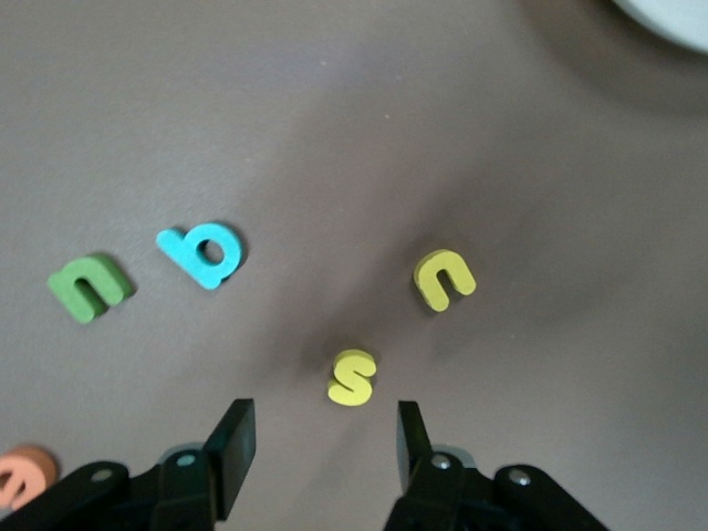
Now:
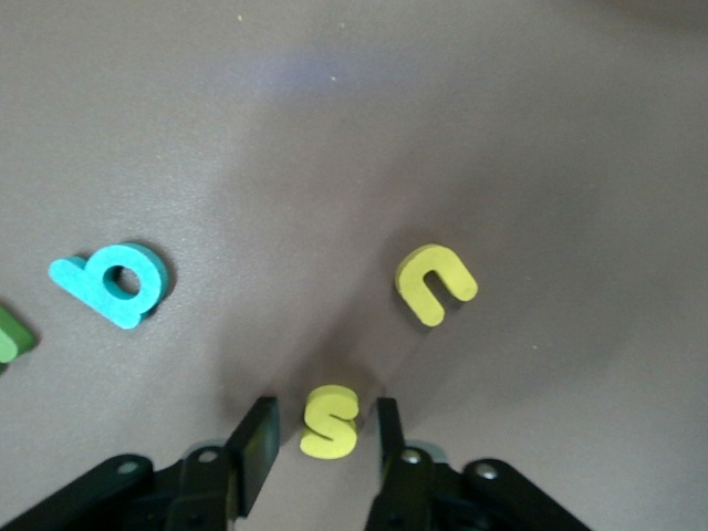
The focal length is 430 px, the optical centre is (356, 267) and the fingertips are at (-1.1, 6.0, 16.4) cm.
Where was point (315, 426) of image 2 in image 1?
[341, 379]
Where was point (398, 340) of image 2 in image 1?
[411, 319]
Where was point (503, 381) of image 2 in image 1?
[486, 360]
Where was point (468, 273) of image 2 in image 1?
[470, 274]
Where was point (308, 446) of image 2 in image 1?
[334, 394]
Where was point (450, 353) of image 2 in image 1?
[449, 333]
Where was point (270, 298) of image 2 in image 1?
[316, 276]
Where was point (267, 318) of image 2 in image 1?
[312, 291]
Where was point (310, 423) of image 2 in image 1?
[337, 376]
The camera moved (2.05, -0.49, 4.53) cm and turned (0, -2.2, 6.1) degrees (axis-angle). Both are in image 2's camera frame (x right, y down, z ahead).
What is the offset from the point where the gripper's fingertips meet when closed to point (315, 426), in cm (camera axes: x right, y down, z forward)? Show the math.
Match in image 1: (341, 379)
Lens distortion: small
With the camera's turn undone = (341, 379) rotated by (0, 2.2, -6.1) degrees = (369, 379)
Disparity in x = 369 - 315 = 54 px
Pixels from centre = 369 - 356 = 13 px
Depth = (focal length * move right - pixels from centre * move ahead) / disparity = (430 * 2.05 - 13 * 4.53) / 54 = (881.5 - 58.89) / 54 = 822.61 / 54 = 15.2 cm
Right of the camera = (x - centre x) * depth / focal length = (315 - 356) * 15.2 / 430 = -1.4 cm
Down from the camera = (y - centre y) * depth / focal length = (426 - 267) * 15.2 / 430 = 5.6 cm
Offset = (right, down, depth) - fingertips = (-1.4, 5.6, 15.2) - (-1.1, 6.0, 16.4) = (-0.3, -0.4, -1.2) cm
Between the fingers? yes
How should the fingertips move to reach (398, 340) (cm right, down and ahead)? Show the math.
Match in image 1: (411, 319)
Lens distortion: small
With the camera's turn undone = (411, 319) rotated by (0, 2.2, -6.1) degrees = (433, 312)
Disparity in x = 433 - 398 = 35 px
Pixels from centre = 433 - 356 = 77 px
Depth = (focal length * move right - pixels from centre * move ahead) / disparity = (430 * 2.05 - 77 * 4.53) / 35 = (881.5 - 348.81) / 35 = 532.69 / 35 = 15.2 cm
Right of the camera = (x - centre x) * depth / focal length = (398 - 356) * 15.2 / 430 = 1.5 cm
Down from the camera = (y - centre y) * depth / focal length = (340 - 267) * 15.2 / 430 = 2.6 cm
Offset = (right, down, depth) - fingertips = (1.5, 2.6, 15.2) - (-1.1, 6.0, 16.4) = (2.6, -3.4, -1.2) cm
Between the fingers? no
